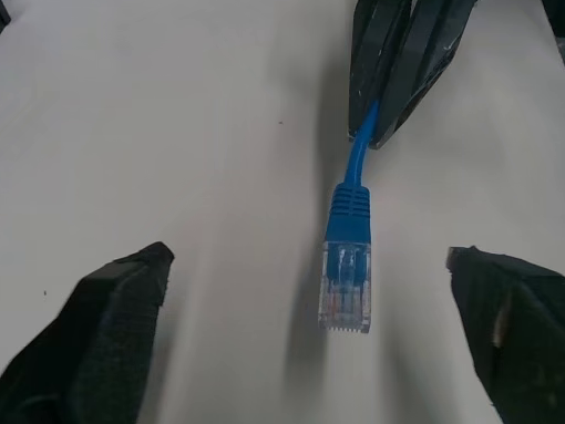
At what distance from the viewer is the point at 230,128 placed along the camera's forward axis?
0.199 m

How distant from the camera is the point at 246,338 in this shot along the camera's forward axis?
13.9 cm

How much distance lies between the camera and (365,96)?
13.2 centimetres

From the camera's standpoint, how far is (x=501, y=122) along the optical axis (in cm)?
19.9

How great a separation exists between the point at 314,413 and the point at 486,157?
0.419 ft

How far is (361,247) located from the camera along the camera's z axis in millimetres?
106

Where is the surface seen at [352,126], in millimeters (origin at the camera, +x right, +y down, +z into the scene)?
(22, -26, 136)

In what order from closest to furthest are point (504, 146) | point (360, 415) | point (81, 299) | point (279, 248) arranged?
point (81, 299)
point (360, 415)
point (279, 248)
point (504, 146)

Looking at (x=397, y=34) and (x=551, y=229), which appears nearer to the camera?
(x=397, y=34)

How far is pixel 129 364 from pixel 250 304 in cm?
7.4

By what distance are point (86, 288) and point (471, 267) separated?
0.074m

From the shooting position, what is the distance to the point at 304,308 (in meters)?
0.145

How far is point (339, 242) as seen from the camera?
0.107 m

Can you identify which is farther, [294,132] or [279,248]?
[294,132]

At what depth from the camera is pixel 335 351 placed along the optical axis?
13.6 cm

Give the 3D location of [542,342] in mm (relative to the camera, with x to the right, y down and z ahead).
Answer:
(40, 20, 67)

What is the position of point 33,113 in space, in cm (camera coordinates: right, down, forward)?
(-12.1, -4.8, 21.0)

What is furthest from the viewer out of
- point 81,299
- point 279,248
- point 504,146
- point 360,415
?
point 504,146

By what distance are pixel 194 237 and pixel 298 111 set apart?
0.266 ft

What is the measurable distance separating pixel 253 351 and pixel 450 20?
11.6cm

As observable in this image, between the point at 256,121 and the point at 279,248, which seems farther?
the point at 256,121

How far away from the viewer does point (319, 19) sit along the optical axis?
0.253 meters
